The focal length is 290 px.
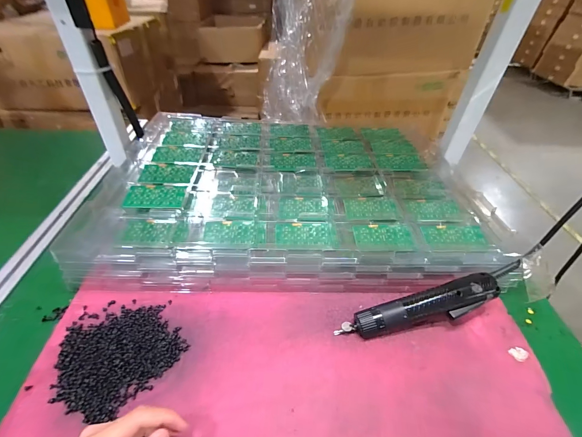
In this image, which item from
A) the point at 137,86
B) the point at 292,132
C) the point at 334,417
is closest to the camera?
the point at 334,417

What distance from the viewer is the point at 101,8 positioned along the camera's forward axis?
429mm

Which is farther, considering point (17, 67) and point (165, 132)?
point (17, 67)

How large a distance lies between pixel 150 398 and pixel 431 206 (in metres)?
0.501

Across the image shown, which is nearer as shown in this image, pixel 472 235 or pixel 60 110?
pixel 472 235

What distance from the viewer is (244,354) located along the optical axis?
36.2 centimetres

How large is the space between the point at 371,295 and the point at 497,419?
0.607 ft

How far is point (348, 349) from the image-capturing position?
37.4 cm

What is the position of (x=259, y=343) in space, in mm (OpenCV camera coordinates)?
(-41, 161, 375)

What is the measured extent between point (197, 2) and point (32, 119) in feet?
5.386

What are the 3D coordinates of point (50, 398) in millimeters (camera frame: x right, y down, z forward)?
(-263, 196, 313)

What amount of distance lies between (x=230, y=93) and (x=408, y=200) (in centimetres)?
209.1

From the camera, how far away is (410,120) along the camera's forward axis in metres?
0.991

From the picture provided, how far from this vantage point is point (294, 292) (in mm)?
432

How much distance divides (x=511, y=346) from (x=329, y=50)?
0.687 m

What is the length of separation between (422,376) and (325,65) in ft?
2.268

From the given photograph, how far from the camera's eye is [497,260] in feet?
1.355

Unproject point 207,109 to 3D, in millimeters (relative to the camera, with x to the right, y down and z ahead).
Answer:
(-645, -841, 2172)

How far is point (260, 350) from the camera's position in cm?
36.8

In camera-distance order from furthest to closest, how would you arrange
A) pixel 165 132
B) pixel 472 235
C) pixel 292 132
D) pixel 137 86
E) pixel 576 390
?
pixel 137 86
pixel 292 132
pixel 165 132
pixel 472 235
pixel 576 390

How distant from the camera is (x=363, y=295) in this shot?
430mm

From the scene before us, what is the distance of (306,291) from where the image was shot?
43.3 cm
